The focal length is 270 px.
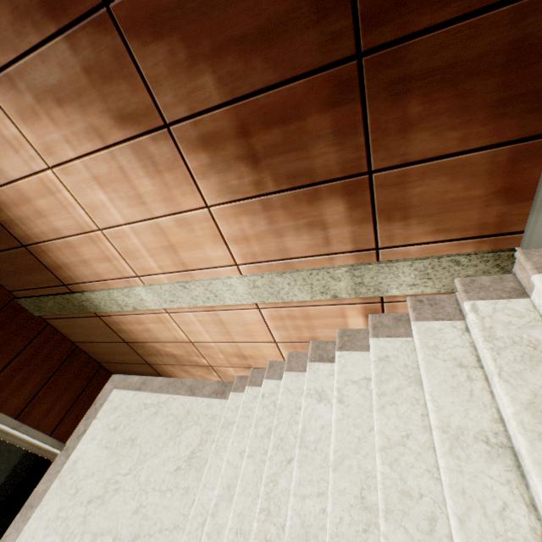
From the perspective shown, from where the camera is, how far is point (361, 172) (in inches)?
55.9

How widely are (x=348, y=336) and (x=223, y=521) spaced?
1755mm

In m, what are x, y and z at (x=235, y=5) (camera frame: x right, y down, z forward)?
(-0.15, -1.07, 1.09)

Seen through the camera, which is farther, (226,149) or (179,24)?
(226,149)

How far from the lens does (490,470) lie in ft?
3.69

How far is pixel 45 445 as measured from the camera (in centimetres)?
337

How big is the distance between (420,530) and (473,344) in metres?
0.94

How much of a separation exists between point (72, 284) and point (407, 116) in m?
3.17

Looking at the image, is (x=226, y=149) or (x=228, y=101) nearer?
(x=228, y=101)

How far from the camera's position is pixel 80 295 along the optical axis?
2818mm

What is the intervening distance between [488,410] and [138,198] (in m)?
2.32

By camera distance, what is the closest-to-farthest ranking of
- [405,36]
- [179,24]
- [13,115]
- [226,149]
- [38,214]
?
[405,36], [179,24], [226,149], [13,115], [38,214]

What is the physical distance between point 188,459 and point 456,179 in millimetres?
3450

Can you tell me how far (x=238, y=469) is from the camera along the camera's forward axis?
2373 millimetres

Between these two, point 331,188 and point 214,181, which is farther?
point 214,181

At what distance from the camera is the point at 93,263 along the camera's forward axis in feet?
8.04

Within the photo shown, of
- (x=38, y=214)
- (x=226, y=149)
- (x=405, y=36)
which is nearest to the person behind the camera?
(x=405, y=36)

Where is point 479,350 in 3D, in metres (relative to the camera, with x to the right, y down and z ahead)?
(1.12, 0.43, 1.46)

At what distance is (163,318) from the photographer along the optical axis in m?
2.82

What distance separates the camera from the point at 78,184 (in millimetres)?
1879

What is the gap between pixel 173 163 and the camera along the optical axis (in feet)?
5.32

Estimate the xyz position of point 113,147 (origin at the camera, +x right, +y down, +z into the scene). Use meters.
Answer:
(-0.95, -0.74, 1.63)

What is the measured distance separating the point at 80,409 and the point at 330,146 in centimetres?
456
